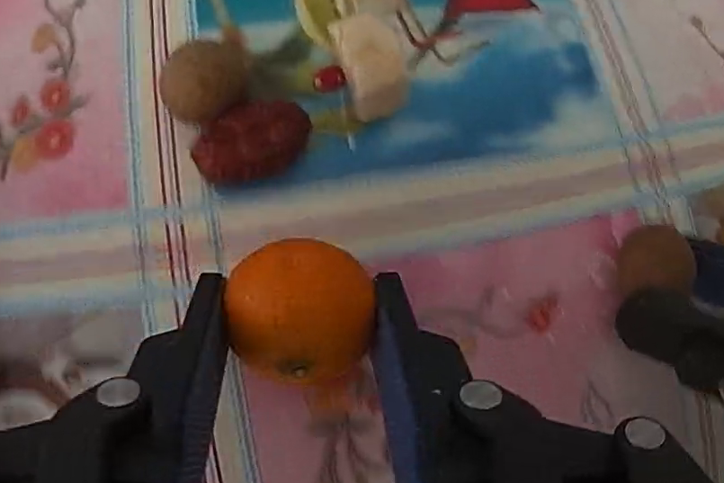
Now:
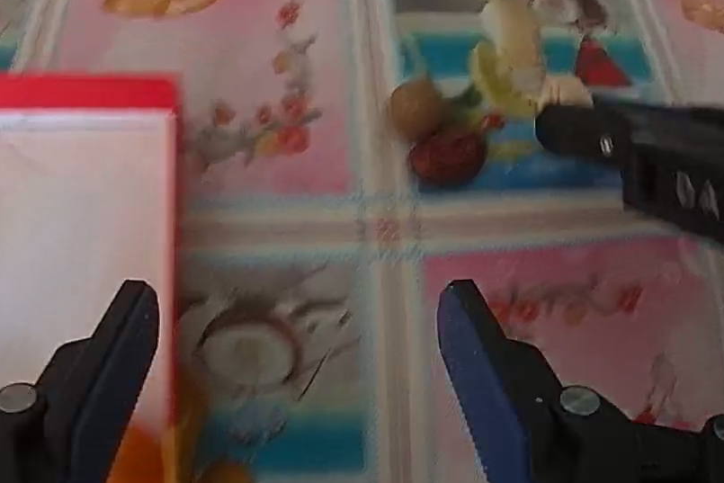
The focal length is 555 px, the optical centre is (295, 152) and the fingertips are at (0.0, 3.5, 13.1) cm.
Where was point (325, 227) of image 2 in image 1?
[95, 255]
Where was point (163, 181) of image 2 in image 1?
out of view
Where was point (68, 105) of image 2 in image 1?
out of view
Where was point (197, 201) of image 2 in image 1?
out of view
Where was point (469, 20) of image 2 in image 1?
out of view
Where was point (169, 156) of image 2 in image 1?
out of view
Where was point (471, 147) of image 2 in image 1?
[286, 121]
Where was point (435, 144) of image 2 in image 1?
[232, 123]
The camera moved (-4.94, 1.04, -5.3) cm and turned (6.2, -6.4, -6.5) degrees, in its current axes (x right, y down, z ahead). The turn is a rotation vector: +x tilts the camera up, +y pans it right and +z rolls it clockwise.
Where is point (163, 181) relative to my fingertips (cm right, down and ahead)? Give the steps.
Same point in image 1: out of view, so can't triangulate
Depth by eye ≈ 18.9 cm
Right of the camera = (x − centre x) × depth / focal length = (163 − 295) × 18.9 / 555 = -4.5 cm
Down from the camera = (y − centre y) × depth / focal length = (181 − 152) × 18.9 / 555 = 1.0 cm
From the fingertips = (right, down, depth) − fingertips = (-4.5, 1.0, 18.9) − (0.0, 3.5, 13.1) = (-4.5, -2.5, 5.8) cm
If I closed now, would that point be between the fingertips? no
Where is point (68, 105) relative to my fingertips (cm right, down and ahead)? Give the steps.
Same point in image 1: out of view, so can't triangulate
Depth by eye ≈ 19.1 cm
Right of the camera ≈ -8.3 cm
Down from the camera ≈ -1.7 cm
From the fingertips = (right, down, depth) − fingertips = (-8.3, -1.7, 19.1) − (0.0, 3.5, 13.1) = (-8.3, -5.2, 6.0) cm
If I closed now, would that point be between the fingertips? no
